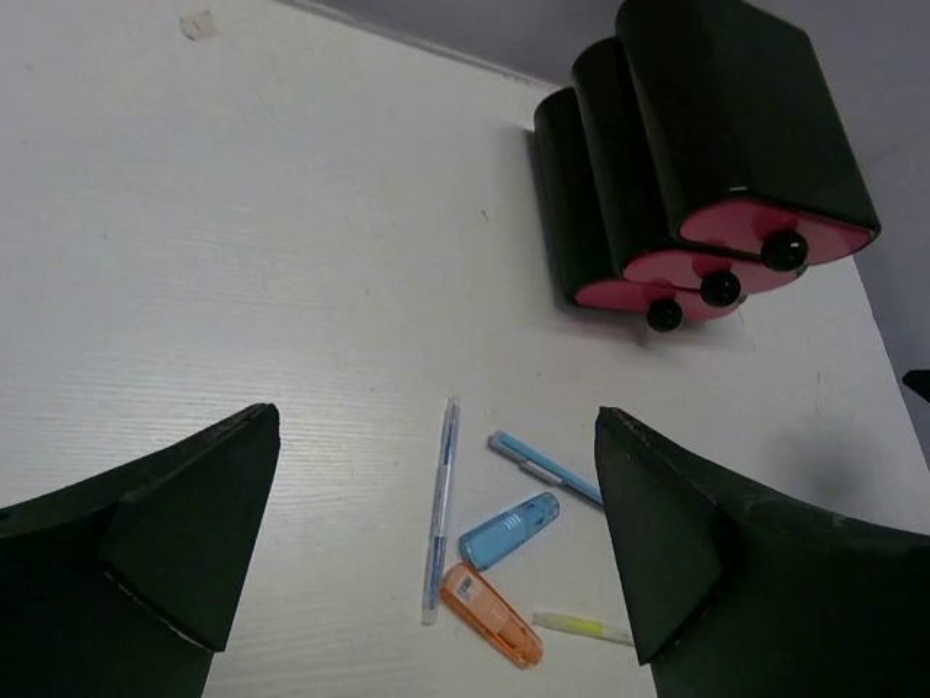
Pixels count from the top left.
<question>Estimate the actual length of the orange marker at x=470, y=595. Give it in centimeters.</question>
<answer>9 centimeters</answer>
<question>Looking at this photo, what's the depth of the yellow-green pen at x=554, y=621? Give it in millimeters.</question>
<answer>402 millimeters</answer>
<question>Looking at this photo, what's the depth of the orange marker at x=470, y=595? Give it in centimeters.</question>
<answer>37 centimeters</answer>
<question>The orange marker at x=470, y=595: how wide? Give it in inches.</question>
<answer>1 inch</answer>
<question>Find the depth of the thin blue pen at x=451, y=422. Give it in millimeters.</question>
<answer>417 millimeters</answer>
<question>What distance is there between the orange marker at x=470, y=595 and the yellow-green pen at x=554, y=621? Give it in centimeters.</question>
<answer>8 centimeters</answer>
